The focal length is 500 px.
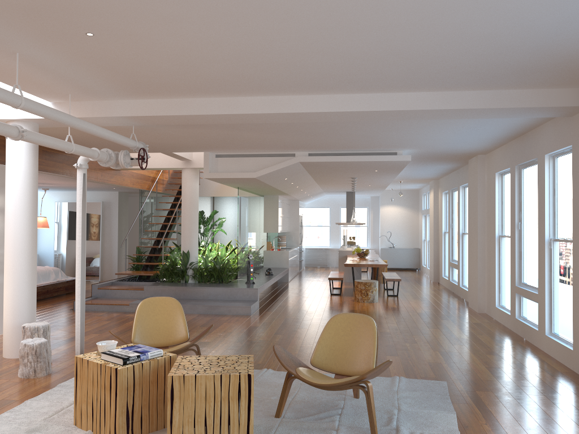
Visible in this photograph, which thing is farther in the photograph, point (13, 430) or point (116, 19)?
point (13, 430)

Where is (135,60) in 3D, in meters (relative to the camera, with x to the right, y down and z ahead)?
(-1.23, -1.26, 4.02)

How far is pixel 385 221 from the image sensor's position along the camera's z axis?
681 inches

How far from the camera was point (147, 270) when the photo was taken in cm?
1043

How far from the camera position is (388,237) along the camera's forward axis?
17261mm

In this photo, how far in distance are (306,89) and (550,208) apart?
3294mm

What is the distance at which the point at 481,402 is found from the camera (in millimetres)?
4210

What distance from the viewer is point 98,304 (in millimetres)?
8536

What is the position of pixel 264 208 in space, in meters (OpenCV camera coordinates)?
(-0.66, -0.23, 13.20)

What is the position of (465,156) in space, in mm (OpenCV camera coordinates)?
(3070, -1063, 8769)

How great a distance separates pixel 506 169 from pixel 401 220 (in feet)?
32.0

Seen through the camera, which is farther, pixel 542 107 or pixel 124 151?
pixel 124 151

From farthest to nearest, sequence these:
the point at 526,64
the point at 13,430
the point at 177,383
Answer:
the point at 526,64, the point at 13,430, the point at 177,383

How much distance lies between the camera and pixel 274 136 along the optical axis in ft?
22.7

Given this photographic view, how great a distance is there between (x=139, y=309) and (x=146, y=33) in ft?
8.93

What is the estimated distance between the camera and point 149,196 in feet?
38.9

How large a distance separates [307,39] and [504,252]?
18.4ft

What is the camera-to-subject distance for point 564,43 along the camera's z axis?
3607 millimetres

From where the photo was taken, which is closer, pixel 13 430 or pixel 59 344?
pixel 13 430

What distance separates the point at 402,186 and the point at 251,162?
831 cm

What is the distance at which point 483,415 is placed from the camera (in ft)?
12.9

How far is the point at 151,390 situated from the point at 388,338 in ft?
12.6

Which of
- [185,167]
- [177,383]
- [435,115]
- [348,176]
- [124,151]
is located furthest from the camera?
[348,176]
